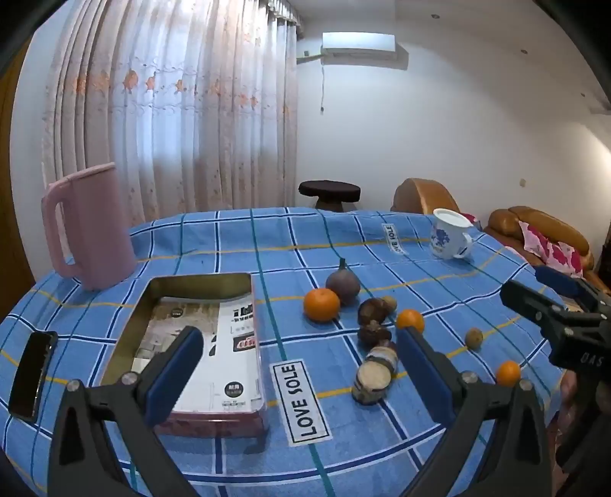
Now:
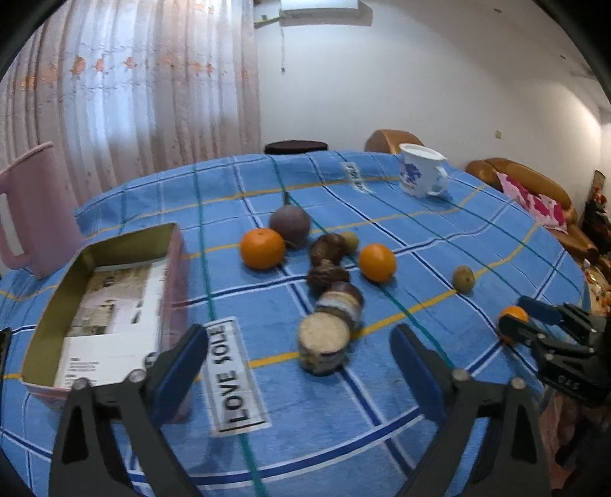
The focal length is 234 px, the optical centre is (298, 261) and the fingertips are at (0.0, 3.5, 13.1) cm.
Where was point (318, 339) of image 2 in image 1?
[371, 380]
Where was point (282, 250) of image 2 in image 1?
[337, 308]
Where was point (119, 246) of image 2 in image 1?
[190, 283]
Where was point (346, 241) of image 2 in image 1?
[388, 305]
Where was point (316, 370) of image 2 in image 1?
[365, 401]
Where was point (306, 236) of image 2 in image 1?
[355, 297]
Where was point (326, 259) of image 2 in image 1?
[373, 319]
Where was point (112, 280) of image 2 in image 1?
[179, 312]
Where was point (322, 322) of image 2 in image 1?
[373, 368]
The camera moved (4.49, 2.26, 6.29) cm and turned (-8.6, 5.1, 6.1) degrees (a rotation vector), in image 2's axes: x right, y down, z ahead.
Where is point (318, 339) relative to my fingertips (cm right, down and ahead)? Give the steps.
Match in image 1: (371, 380)
Lens distortion: too large to triangulate
Depth by eye ≈ 13.9 cm
Right of the camera ≈ 1.2 cm
Down from the camera ≈ 4.8 cm
Offset = (right, down, depth) - fingertips = (1.2, 4.8, 13.9) - (0.0, 3.5, 13.1) = (1.2, 1.3, 0.8) cm
If I closed now, would that point be between the fingertips? maybe
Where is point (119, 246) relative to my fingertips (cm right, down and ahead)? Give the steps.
Match in image 1: (190, 283)
Lens distortion: too large to triangulate
Depth by eye ≈ 22.4 cm
Right of the camera ≈ -22.0 cm
Down from the camera ≈ -1.9 cm
Offset = (right, down, depth) - fingertips = (-22.0, -1.9, 22.4) - (0.0, 3.5, 13.1) = (-22.0, -5.4, 9.3) cm
If I closed now, would that point be between the fingertips? no
